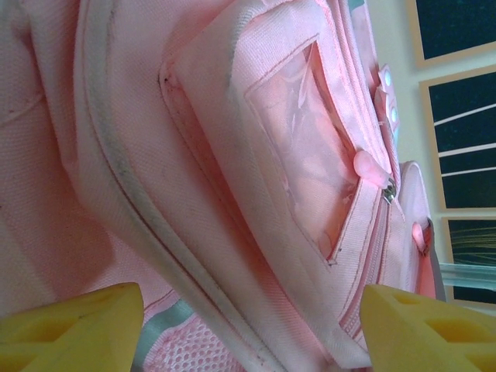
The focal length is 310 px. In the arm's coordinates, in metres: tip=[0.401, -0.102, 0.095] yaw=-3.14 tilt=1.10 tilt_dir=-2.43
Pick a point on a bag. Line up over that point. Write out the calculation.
Bag: at (260, 201)
Going straight down, the gripper lands at: (251, 299)
Gap right in the picture ≈ -0.005 m (as if seen from straight overhead; perspective puts the point's pixel right of the landing spot)
Gap up in the picture ≈ 0.029 m
Picture right, in the arm's axes = (cos(yaw), sin(yaw)) = (cos(-3.14), sin(-3.14)) = (-1.000, -0.002)
Picture up, in the arm's axes = (-sin(yaw), cos(yaw)) = (0.002, -1.000)
Move = gap right × picture right + gap up × picture up = -0.005 × (-1.000, -0.002) + 0.029 × (0.002, -1.000) = (0.005, -0.029) m
Goal = tip + move = (0.401, -0.102) + (0.005, -0.029) = (0.406, -0.131) m
Length of the move = √(0.005² + (-0.029)²) = 0.029 m
Lined up before the move (within 0.02 m)? 0.029 ≥ 0.02, so no
